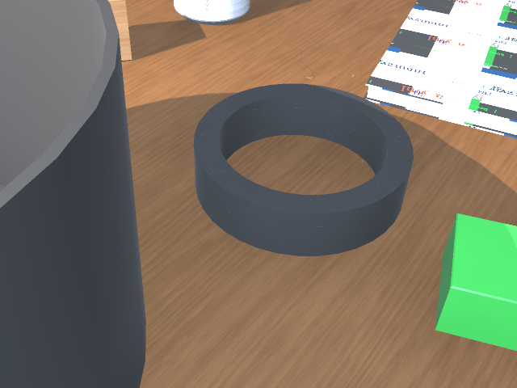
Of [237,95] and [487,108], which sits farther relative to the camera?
[487,108]

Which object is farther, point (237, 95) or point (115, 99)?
point (237, 95)

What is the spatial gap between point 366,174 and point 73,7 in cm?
16.2

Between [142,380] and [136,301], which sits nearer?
[136,301]

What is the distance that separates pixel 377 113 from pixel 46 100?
151 mm

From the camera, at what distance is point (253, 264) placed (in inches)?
9.88

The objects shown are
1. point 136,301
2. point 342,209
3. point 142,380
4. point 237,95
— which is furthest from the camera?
point 237,95

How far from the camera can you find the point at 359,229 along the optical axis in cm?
25.2

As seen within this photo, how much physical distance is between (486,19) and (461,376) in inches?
11.03

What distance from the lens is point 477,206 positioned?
0.929ft

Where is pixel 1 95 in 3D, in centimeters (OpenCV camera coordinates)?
(-10.2, -3.9, 24.4)

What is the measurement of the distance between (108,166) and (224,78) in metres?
0.231

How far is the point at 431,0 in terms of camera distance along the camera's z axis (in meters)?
0.434

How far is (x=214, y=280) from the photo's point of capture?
24.4cm

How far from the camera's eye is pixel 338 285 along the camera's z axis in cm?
24.4

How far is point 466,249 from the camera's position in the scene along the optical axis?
227 millimetres

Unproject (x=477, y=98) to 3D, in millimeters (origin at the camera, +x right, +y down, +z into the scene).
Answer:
(119, -52, 336)

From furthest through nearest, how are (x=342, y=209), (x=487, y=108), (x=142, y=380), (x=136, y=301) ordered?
1. (x=487, y=108)
2. (x=342, y=209)
3. (x=142, y=380)
4. (x=136, y=301)

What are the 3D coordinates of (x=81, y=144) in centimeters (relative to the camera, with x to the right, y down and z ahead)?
(-3.5, -1.0, 12.3)

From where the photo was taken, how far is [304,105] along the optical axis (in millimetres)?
310

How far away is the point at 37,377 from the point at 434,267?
0.560 feet

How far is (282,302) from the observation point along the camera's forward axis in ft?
0.776

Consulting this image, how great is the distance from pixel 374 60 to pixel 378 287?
7.42 inches
